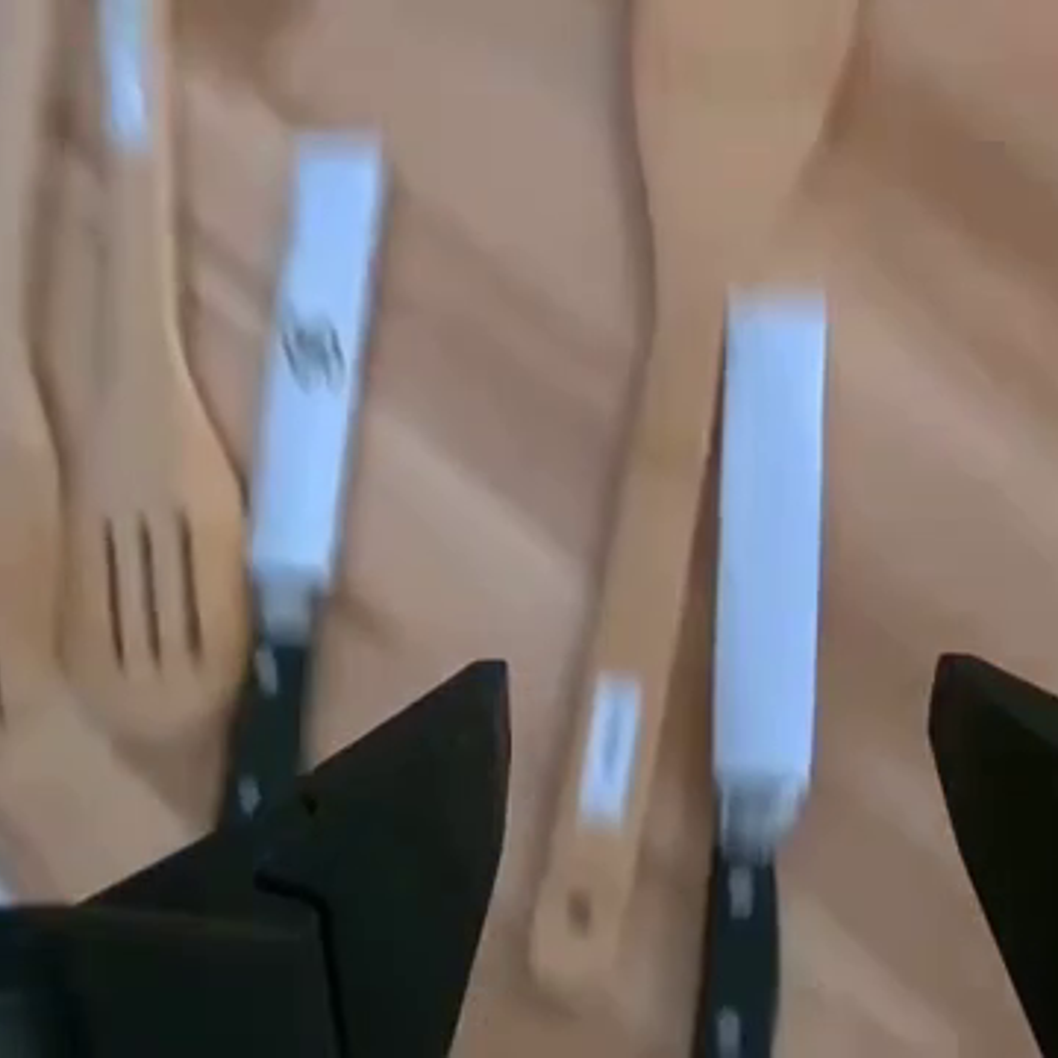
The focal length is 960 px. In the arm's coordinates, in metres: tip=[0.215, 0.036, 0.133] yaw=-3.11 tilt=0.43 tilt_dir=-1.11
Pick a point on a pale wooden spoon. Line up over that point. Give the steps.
Pale wooden spoon: pixel (677, 383)
Where the gripper would land: (791, 614)
Error right in the picture ≈ -0.031 m
Error up in the picture ≈ 0.063 m
Picture right, in the arm's axes = (cos(yaw), sin(yaw)) = (cos(-3.11), sin(-3.11)) = (-1.000, -0.032)
Picture up, in the arm's axes = (-sin(yaw), cos(yaw)) = (0.032, -1.000)
Move = error right · picture right + error up · picture up = -0.031 · (-1.000, -0.032) + 0.063 · (0.032, -1.000) = (0.033, -0.062) m
Target = tip + move = (0.215, 0.036) + (0.033, -0.062) = (0.248, -0.026) m
Length of the move = √(0.033² + (-0.062)²) = 0.070 m
Already lined up (within 0.02 m)? 0.070 ≥ 0.02, so no
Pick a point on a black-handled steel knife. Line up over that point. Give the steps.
Black-handled steel knife: pixel (768, 559)
Where the gripper would land: (791, 614)
Error right in the picture ≈ -0.006 m
Error up in the picture ≈ 0.014 m
Picture right, in the arm's axes = (cos(yaw), sin(yaw)) = (cos(-3.11), sin(-3.11)) = (-1.000, -0.032)
Picture up, in the arm's axes = (-sin(yaw), cos(yaw)) = (0.032, -1.000)
Move = error right · picture right + error up · picture up = -0.006 · (-1.000, -0.032) + 0.014 · (0.032, -1.000) = (0.006, -0.014) m
Target = tip + move = (0.215, 0.036) + (0.006, -0.014) = (0.221, 0.022) m
Length of the move = √(0.006² + (-0.014)²) = 0.015 m
Already lined up (within 0.02 m)? 0.015 < 0.02, so yes
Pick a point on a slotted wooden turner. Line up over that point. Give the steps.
Slotted wooden turner: pixel (145, 442)
Where the gripper would land: (791, 614)
Error right in the picture ≈ -0.187 m
Error up in the picture ≈ 0.048 m
Picture right, in the arm's axes = (cos(yaw), sin(yaw)) = (cos(-3.11), sin(-3.11)) = (-1.000, -0.032)
Picture up, in the arm's axes = (-sin(yaw), cos(yaw)) = (0.032, -1.000)
Move = error right · picture right + error up · picture up = -0.187 · (-1.000, -0.032) + 0.048 · (0.032, -1.000) = (0.189, -0.042) m
Target = tip + move = (0.215, 0.036) + (0.189, -0.042) = (0.404, -0.006) m
Length of the move = √(0.189² + (-0.042)²) = 0.194 m
Already lined up (within 0.02 m)? 0.194 ≥ 0.02, so no
